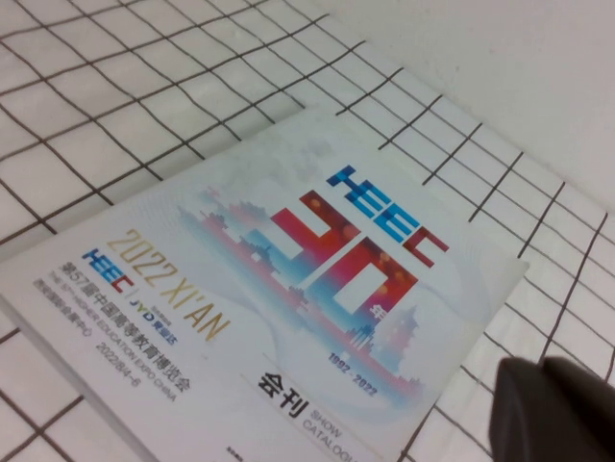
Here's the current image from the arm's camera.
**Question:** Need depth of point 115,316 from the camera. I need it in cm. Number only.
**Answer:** 30.8

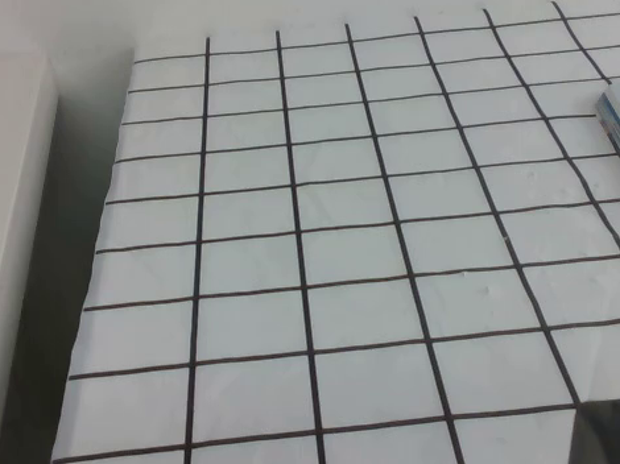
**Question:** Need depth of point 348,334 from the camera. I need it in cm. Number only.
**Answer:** 34.4

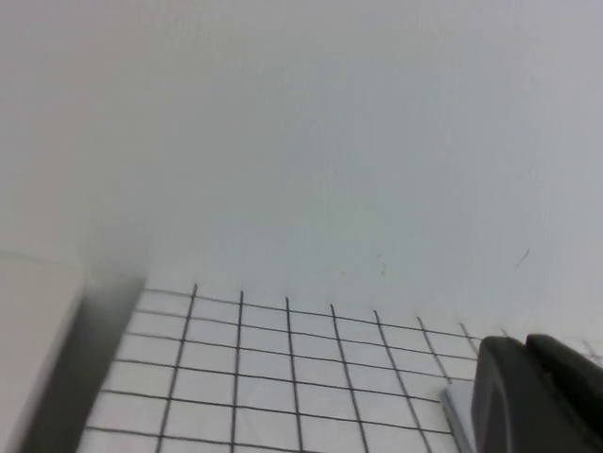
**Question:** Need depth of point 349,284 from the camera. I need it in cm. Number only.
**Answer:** 62.1

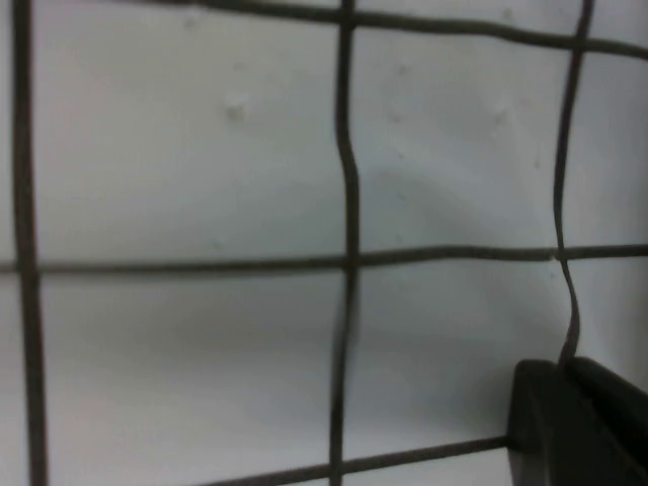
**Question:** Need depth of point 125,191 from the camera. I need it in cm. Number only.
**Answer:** 11.3

